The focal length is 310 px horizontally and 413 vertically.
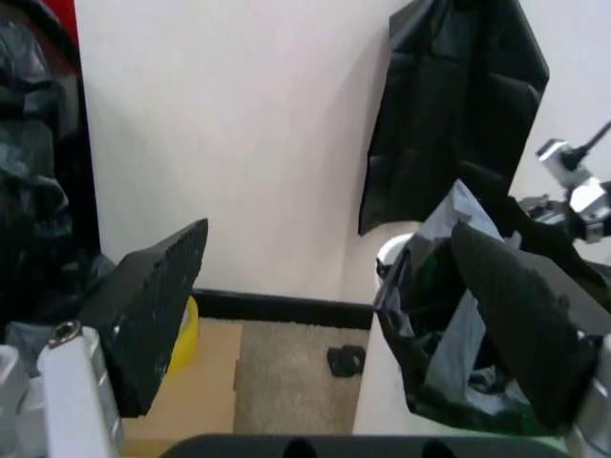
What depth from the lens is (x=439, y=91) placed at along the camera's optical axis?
49.2cm

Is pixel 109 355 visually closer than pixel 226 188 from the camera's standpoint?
Yes

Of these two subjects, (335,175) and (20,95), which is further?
(335,175)

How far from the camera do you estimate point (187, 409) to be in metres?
0.428

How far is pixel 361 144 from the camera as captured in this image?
1.822ft

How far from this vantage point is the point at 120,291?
8.1 centimetres

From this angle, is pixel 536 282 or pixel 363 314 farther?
pixel 363 314

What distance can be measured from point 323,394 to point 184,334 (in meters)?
0.263

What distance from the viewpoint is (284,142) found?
54.1 centimetres

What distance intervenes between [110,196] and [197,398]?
0.311 metres

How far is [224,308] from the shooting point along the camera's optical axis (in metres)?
0.633

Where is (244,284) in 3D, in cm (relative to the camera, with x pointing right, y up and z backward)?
(-11.8, -8.3, -62.4)

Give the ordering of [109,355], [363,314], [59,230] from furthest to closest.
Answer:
[363,314], [59,230], [109,355]

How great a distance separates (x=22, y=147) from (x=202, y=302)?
1.114ft

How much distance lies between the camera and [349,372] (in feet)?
2.026

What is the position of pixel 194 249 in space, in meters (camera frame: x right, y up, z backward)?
(-0.040, -0.005, -0.113)

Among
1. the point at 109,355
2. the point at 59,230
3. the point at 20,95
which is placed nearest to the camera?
the point at 109,355

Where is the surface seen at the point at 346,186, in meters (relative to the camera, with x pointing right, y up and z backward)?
(0.079, 0.060, -0.577)

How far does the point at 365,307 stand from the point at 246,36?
0.459m

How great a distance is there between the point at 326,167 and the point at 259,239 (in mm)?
164

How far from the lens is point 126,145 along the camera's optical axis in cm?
51.8

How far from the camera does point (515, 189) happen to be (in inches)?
24.11

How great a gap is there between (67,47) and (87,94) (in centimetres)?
5.4
